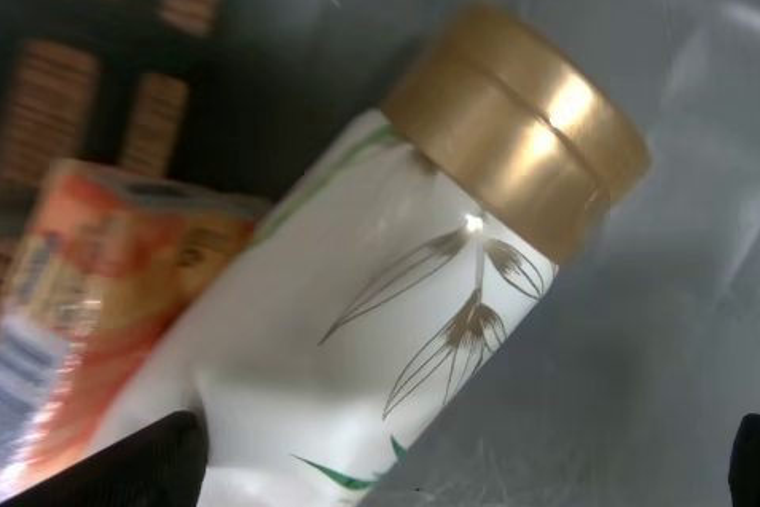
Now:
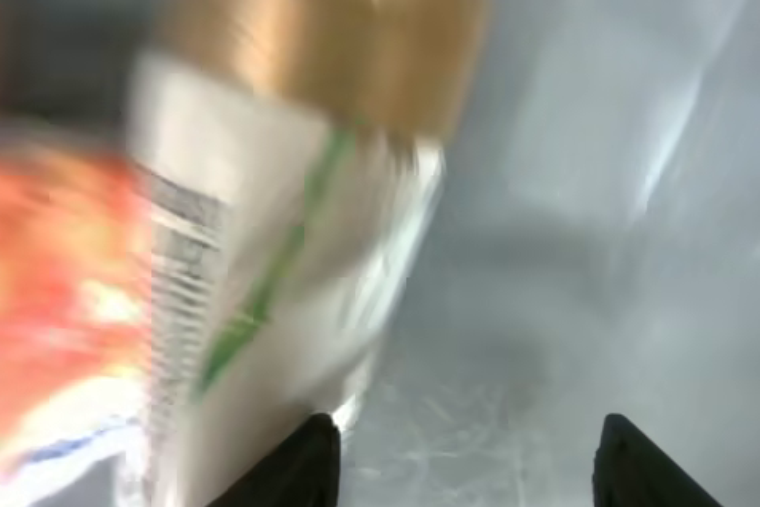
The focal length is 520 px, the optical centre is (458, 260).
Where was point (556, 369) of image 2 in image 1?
[637, 435]
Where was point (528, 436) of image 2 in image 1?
[606, 497]
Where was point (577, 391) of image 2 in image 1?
[656, 458]
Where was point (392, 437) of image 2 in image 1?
[478, 489]
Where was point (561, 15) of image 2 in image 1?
[656, 119]
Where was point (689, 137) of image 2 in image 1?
out of view
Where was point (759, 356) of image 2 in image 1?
out of view
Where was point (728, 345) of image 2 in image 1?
out of view
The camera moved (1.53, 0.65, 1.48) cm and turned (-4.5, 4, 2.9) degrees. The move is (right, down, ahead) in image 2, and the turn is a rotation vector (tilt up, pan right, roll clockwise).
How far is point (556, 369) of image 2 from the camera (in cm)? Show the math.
In image 1: (637, 435)
Lens distortion: small
With the camera's turn undone = (637, 435) rotated by (4.5, -4, -2.9) degrees = (601, 380)
Disparity in x = 601 - 556 = 45 px
Pixels from centre = 601 - 458 = 143 px
Depth = (focal length · move right - pixels from centre · move ahead) / disparity = (520 · 1.53 - 143 · 1.48) / 45 = (795.6 - 211.64) / 45 = 583.96 / 45 = 13.0 cm
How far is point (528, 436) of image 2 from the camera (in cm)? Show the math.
In image 1: (606, 497)
Lens distortion: small
With the camera's turn undone = (606, 497) rotated by (4.5, -4, -2.9) degrees = (574, 439)
Disparity in x = 574 - 528 = 46 px
Pixels from centre = 574 - 458 = 116 px
Depth = (focal length · move right - pixels from centre · move ahead) / disparity = (520 · 1.53 - 116 · 1.48) / 46 = (795.6 - 171.68) / 46 = 623.92 / 46 = 13.6 cm
